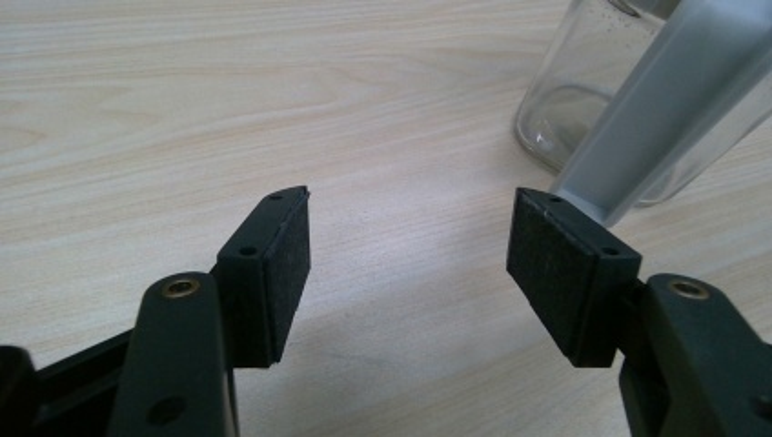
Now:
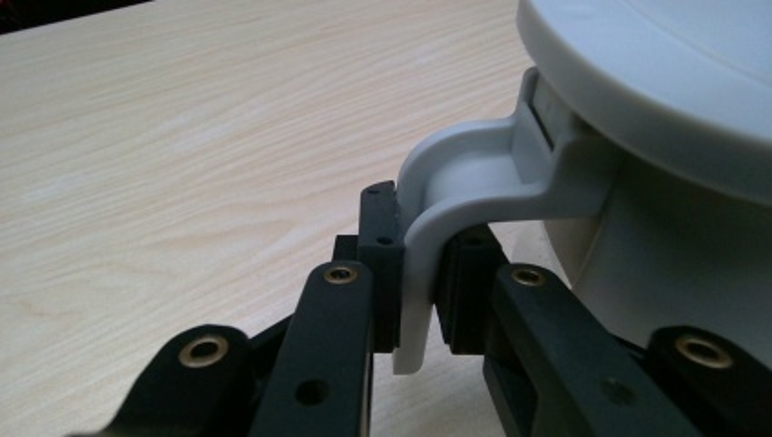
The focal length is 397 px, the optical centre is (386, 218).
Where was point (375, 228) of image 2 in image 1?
on the gripper
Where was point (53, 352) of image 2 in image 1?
[389, 108]
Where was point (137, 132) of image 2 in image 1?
out of view
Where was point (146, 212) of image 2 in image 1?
[416, 24]
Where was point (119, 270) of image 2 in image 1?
[415, 62]
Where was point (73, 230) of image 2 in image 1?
[353, 25]
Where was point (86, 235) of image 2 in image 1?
[368, 31]
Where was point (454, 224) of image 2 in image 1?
moved
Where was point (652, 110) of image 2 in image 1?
out of view
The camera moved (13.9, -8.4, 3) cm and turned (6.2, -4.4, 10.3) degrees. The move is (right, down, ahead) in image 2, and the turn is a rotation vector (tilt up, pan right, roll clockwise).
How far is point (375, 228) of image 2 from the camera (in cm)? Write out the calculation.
Same point in image 1: it moves with the camera, so can't triangulate
Depth by eye ≈ 9.1 cm
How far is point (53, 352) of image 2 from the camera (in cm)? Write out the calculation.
Same point in image 1: (389, 108)
Lens distortion: small
With the camera's turn undone = (389, 108) rotated by (-6.2, 4.4, -10.3) degrees = (403, 151)
Parallax in x = 403 - 53 = 350 px
Pixels from centre = 403 - 386 = 17 px
Depth = (focal length × move right - pixels from centre × move ahead) / parallax = (397 × 13.9 - 17 × 3) / 350 = (5518.3 - 51) / 350 = 5467.3 / 350 = 15.6 cm
